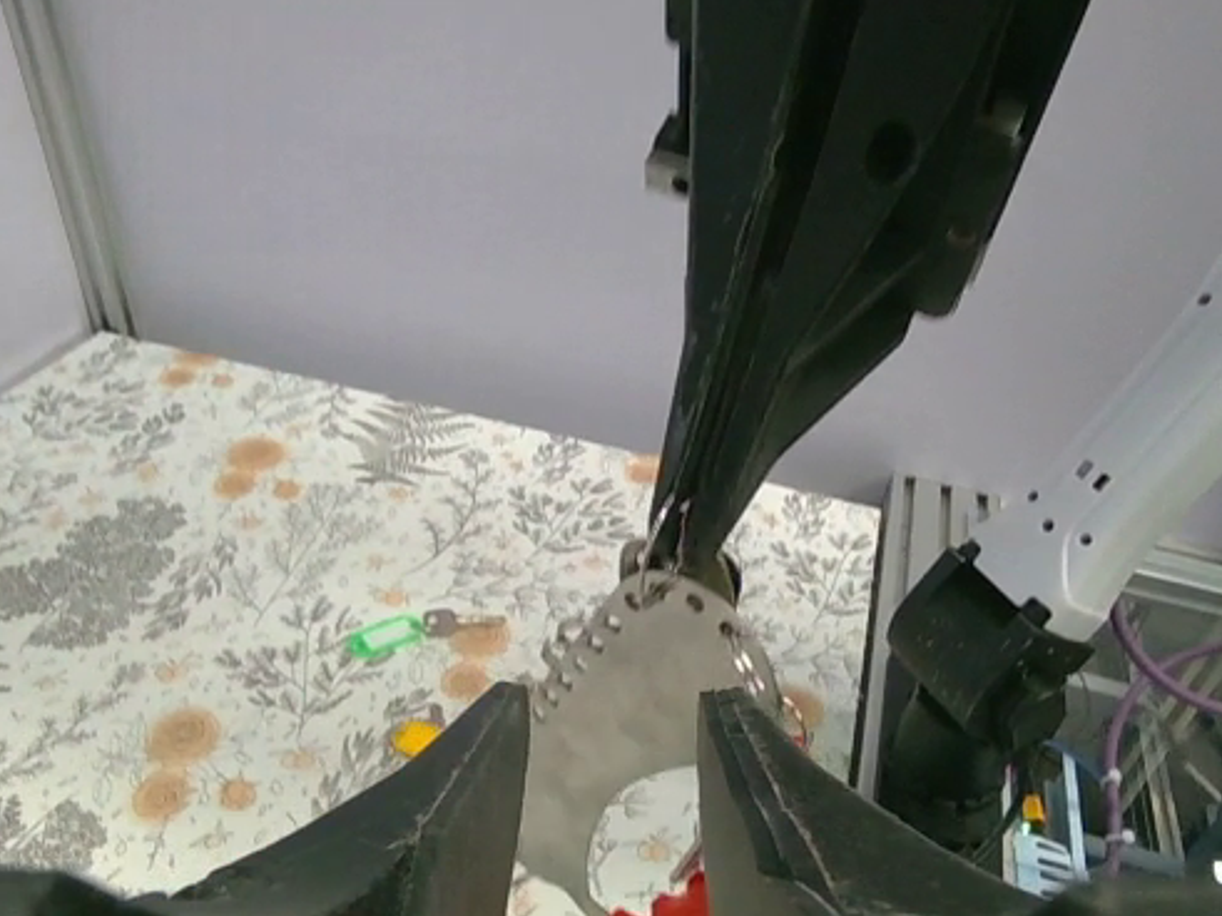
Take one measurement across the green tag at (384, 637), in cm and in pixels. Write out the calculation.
Real size ≈ 4.8 cm
Opposite edges: (349, 649), (422, 625)
Size in pixels = √((422 − 349)² + (649 − 625)²) = 77 px
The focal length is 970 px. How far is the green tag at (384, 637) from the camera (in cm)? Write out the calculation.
Distance from the camera = focal length × real size ÷ size in pixels = 970 × 4.8 ÷ 77 = 60.5 cm
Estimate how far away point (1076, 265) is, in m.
0.683
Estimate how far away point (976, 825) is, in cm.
53.3
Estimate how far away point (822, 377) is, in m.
0.208
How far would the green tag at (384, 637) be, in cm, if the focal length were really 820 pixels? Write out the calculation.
Distance from the camera = focal length × real size ÷ size in pixels = 820 × 4.8 ÷ 77 = 51.1 cm
